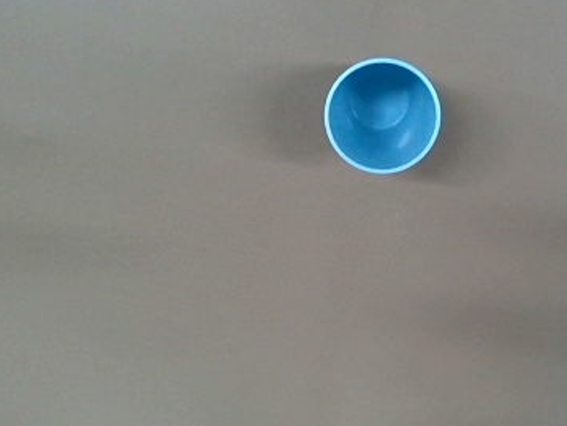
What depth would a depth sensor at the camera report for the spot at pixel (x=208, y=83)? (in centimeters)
53.2
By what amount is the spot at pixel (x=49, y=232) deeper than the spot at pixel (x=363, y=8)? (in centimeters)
9.8
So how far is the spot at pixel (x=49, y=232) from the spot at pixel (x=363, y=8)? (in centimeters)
34.4
